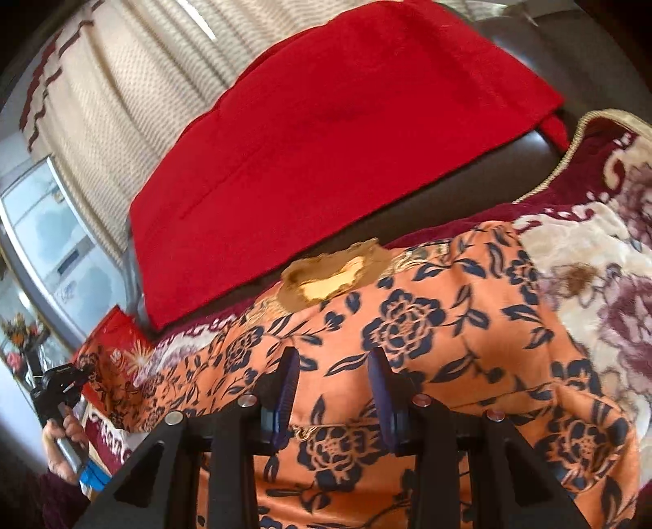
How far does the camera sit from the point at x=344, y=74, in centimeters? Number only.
35.2

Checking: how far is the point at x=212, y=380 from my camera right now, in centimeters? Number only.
29.2

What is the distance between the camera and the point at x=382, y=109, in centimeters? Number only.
34.5

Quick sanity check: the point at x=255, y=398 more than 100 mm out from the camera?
No.

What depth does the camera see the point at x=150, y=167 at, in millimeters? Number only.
782

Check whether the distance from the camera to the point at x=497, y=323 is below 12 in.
Yes.

